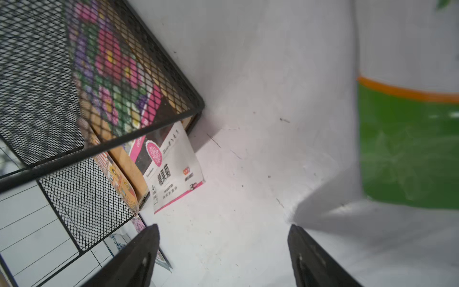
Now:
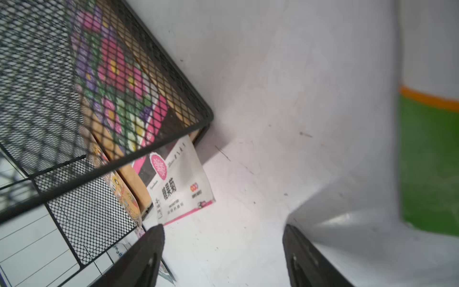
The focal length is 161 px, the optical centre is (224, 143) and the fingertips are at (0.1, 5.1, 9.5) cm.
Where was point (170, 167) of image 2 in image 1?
[165, 154]
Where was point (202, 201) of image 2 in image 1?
[193, 183]
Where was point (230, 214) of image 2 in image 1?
[221, 198]
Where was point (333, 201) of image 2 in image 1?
[309, 181]
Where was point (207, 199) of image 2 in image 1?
[198, 180]
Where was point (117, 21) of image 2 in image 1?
[113, 13]
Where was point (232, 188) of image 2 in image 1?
[222, 173]
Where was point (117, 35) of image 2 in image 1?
[113, 27]
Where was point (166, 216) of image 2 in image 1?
[161, 201]
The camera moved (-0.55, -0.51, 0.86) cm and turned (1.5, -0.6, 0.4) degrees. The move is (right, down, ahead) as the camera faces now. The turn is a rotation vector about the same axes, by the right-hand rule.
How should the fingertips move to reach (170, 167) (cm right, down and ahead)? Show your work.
In image 1: (165, 154)
Lens distortion: small
With the camera's turn undone = (165, 154) rotated by (-1.5, 0.6, -0.4) degrees = (167, 159)
Shift in y = 159 - 167 = -8 px, too small to triangulate
Depth: about 11.9 cm
Right of the camera: about -4.0 cm
Down from the camera: about 1.6 cm
From the fingertips = (right, down, depth) - fingertips = (-4.0, 1.6, 11.9) - (0.1, 5.1, 9.5) = (-4.1, -3.5, 2.4) cm
Between the fingers? no
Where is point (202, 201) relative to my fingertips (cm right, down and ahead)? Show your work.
In image 1: (193, 183)
Lens distortion: small
With the camera's turn undone = (193, 183) rotated by (-1.5, 0.6, -0.4) degrees = (195, 188)
Shift in y = 188 - 201 = -13 px
Pixels from centre = 188 - 143 = 45 px
Depth = (focal length * move down - pixels from centre * move ahead) / shift = (161 * (-0.51) - 45 * 0.86) / (-13) = (-82.11 - 38.7) / (-13) = -120.81 / (-13) = 9.3 cm
Right of the camera: about -1.3 cm
Down from the camera: about 3.1 cm
From the fingertips = (right, down, depth) - fingertips = (-1.3, 3.1, 9.3) - (0.1, 5.1, 9.5) = (-1.4, -2.0, -0.2) cm
Between the fingers? no
